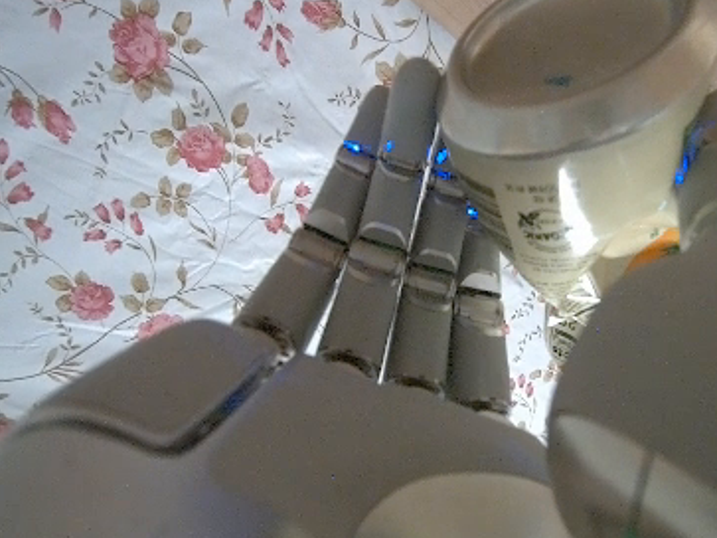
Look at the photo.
Tell me if point (x=313, y=82) is beyond 0.3 m from the camera. yes
Give the 3D distance separating point (x=285, y=289) and point (x=172, y=125). I need it in m. A rough figure will do. 0.51
Based on this photo, what's the distance between point (x=62, y=66) and point (x=149, y=52) (m)? A rough figure will do. 0.09
Check whether the distance from the camera to point (x=172, y=125) exceeds 0.36 m. yes
What distance separates point (x=149, y=52) from the camera (m)? A rough figure will do. 0.53
Does the camera see point (x=285, y=289) at a greater distance than point (x=62, y=66)? no
What depth does the camera see point (x=255, y=224) at (m)? A rough figure will do. 0.59
